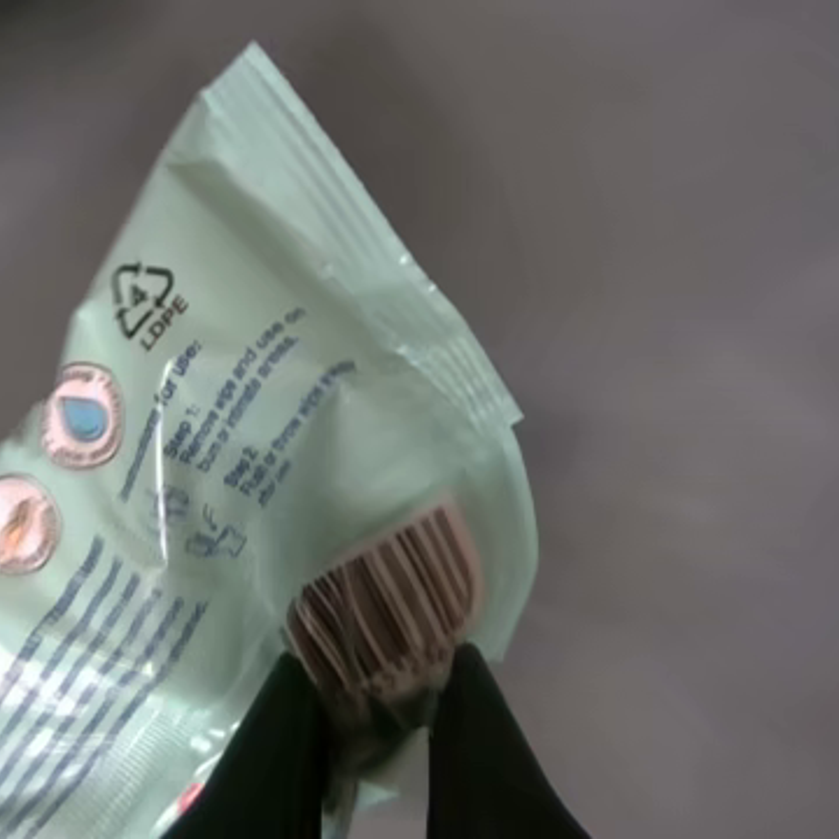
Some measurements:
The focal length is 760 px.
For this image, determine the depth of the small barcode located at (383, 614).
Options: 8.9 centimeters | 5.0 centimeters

8.9 centimeters

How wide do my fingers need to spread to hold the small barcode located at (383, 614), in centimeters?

1.6 centimeters

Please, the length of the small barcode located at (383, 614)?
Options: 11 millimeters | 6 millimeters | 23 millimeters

23 millimeters

